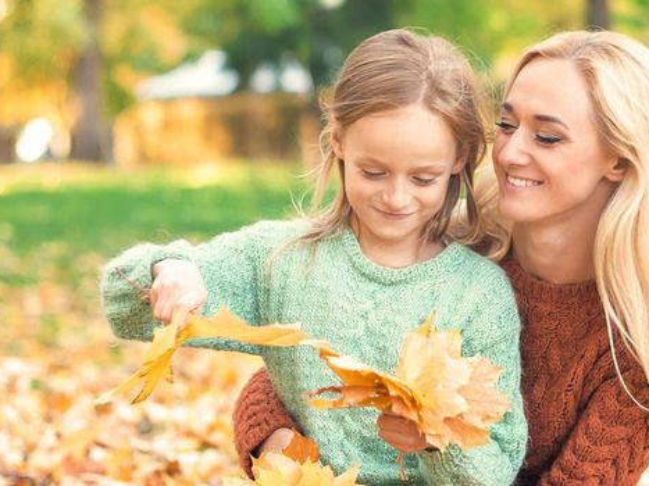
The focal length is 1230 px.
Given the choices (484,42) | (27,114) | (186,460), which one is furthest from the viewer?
(27,114)

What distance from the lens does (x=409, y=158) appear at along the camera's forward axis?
2.53 m

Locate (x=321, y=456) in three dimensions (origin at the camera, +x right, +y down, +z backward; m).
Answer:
(-0.01, 0.47, -2.70)

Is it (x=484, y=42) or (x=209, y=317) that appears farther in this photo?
(x=484, y=42)

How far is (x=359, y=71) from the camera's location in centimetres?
259

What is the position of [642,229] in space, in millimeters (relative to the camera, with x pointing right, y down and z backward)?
(698, -29, -2687)

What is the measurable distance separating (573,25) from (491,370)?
22.7 metres

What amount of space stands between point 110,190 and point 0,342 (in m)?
12.2

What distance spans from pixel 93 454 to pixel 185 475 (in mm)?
354

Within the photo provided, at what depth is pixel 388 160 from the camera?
2533 mm

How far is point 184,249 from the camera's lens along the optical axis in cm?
267

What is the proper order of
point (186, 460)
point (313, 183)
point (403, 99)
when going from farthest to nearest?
point (186, 460) > point (313, 183) > point (403, 99)

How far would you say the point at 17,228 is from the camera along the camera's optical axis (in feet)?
40.8

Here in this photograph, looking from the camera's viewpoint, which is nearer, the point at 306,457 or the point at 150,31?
the point at 306,457

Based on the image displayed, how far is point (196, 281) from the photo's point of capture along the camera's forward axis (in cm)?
254

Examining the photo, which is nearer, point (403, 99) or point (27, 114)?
point (403, 99)

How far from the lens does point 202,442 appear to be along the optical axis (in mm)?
4406

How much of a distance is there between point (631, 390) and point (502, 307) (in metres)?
0.39

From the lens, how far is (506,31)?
2150cm

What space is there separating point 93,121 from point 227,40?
364cm

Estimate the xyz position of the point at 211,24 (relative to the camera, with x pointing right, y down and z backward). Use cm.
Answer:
(-235, -458, -2576)

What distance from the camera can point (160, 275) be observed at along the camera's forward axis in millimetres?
2504

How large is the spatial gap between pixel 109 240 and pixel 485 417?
9288 millimetres
